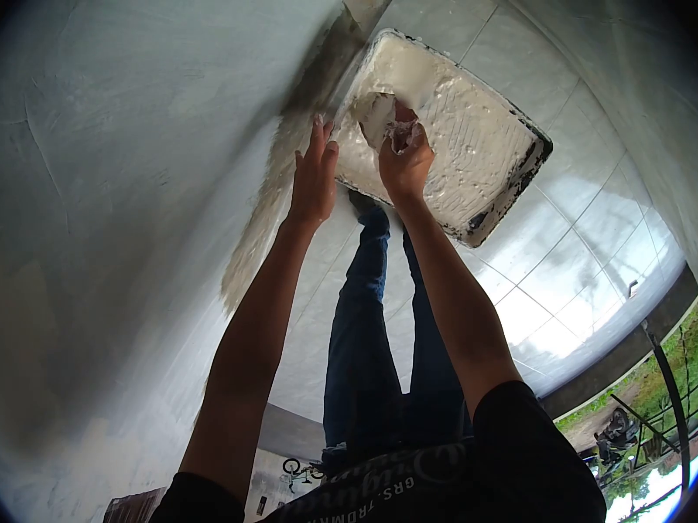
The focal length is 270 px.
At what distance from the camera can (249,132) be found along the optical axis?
390 mm

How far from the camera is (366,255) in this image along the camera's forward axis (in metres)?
0.835

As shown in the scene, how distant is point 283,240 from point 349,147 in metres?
0.236

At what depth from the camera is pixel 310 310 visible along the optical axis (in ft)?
4.621

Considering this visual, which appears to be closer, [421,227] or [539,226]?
[421,227]

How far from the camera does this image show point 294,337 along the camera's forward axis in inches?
62.31

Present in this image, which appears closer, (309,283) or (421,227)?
(421,227)

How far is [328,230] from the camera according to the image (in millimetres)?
1116

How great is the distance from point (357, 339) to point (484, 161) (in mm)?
460

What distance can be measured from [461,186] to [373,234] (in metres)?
0.472

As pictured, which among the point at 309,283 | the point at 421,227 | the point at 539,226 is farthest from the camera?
the point at 309,283

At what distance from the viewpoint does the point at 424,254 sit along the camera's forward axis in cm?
35.2

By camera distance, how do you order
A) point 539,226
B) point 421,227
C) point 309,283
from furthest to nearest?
point 309,283
point 539,226
point 421,227

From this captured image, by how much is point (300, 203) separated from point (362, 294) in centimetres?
37.5

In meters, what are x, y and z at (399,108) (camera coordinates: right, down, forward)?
(0.078, -0.231, 0.353)

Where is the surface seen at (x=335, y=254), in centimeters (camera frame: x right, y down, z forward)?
(-5.7, -3.3, 116.9)

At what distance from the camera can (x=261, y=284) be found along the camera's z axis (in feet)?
1.028

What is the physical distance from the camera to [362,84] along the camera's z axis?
1.264 feet

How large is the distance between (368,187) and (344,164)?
2.65 inches

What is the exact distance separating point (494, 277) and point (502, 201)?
2.508 ft

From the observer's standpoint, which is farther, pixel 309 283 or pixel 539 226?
pixel 309 283

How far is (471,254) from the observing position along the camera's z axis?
1.032 metres

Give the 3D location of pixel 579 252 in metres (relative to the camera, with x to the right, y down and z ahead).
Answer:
(1.113, -0.054, 0.930)
